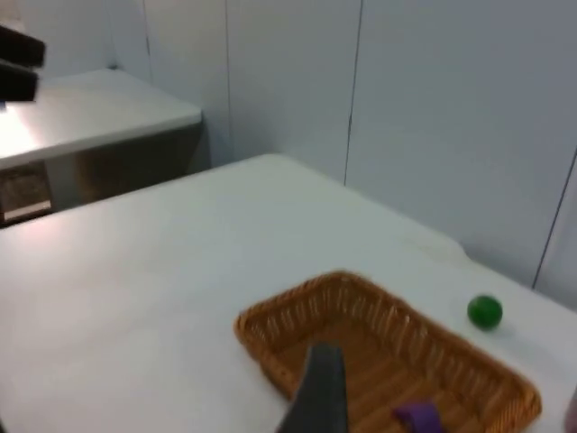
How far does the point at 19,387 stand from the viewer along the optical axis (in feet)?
2.021

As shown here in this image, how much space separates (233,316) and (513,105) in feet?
1.606

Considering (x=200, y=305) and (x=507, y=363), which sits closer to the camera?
(x=507, y=363)

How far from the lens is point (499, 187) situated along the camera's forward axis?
33.26 inches

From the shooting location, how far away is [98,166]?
55.12 inches

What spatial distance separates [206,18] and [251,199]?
1.726 ft

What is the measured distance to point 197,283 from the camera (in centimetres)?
79.9

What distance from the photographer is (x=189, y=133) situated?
5.002ft

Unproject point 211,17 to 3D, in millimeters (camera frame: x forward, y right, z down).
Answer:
(1284, -176, -498)

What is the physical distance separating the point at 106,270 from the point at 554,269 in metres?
0.662

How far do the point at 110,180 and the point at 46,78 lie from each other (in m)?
0.460

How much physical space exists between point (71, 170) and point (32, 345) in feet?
2.395

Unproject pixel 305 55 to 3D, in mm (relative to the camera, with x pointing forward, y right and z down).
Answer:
(1083, 35, -347)

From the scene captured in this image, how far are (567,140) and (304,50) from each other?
535 millimetres

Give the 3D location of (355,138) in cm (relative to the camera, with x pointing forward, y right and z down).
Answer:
(105.1, 13.0, -18.0)

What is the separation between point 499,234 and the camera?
0.872 meters

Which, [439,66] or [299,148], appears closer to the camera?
[439,66]

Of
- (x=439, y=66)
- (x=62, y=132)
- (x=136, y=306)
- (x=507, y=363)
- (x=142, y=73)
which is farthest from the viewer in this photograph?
(x=142, y=73)

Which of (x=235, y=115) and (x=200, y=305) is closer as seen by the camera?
(x=200, y=305)

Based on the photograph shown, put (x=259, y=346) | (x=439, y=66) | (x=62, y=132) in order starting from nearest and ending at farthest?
(x=259, y=346), (x=439, y=66), (x=62, y=132)

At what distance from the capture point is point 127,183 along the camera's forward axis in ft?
4.898

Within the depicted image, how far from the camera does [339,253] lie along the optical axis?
0.885m

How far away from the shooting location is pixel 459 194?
906 millimetres
